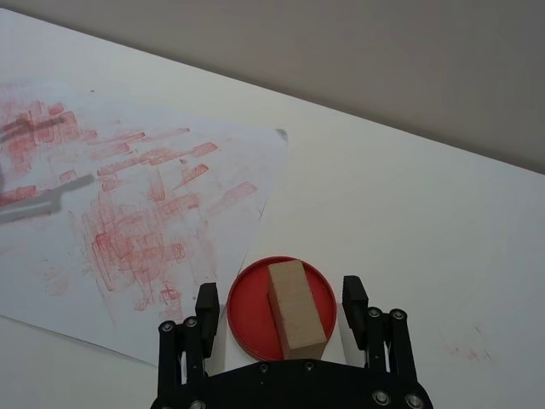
### Estimate how far pixel 442,252 lies from pixel 380,100 in the physical scene. Reply in plain English.
Pixel 380,100 and pixel 442,252 sit about 5.7 inches from each other.

### I want to know how far pixel 442,252 is from the camera. Reply in plain English.
From where the picture was taken, pixel 442,252 is about 9.5 inches away.

### I need the depth offset of pixel 314,98 relative to pixel 105,145, please. Reply in plain English.
Subtracting the depth of pixel 105,145 from that of pixel 314,98 gives 1.9 inches.

### Compared with pixel 341,208, is pixel 380,100 closer to the camera?
No.

### Check which of pixel 94,298 and pixel 203,164 is farther from the camera. Reply in plain English.
Of pixel 94,298 and pixel 203,164, the more distant from the viewpoint is pixel 203,164.

### how far pixel 314,98 from pixel 105,145
Reply in plain English.
From pixel 314,98 to pixel 105,145 it is 7.8 inches.

